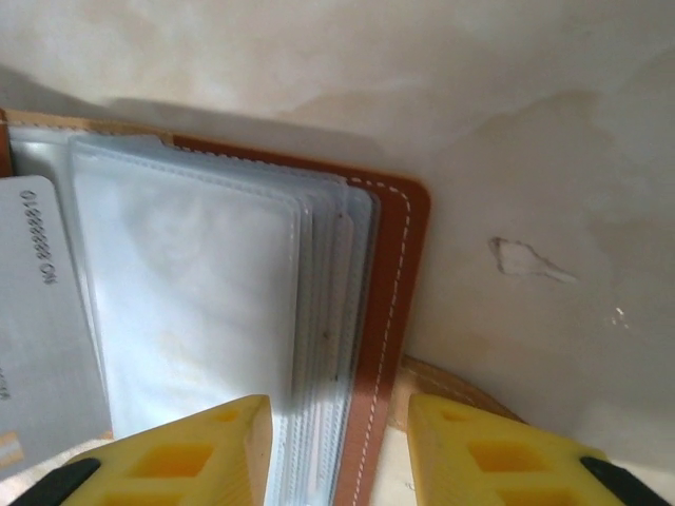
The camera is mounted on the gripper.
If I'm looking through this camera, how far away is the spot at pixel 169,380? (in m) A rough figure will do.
0.11 m

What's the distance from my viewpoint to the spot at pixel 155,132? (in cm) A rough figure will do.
9 cm

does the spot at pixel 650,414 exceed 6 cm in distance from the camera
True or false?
True

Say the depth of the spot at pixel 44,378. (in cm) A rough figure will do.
11 cm

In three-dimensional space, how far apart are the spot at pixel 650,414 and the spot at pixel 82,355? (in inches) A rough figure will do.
6 in

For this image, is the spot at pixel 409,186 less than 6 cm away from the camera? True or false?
False

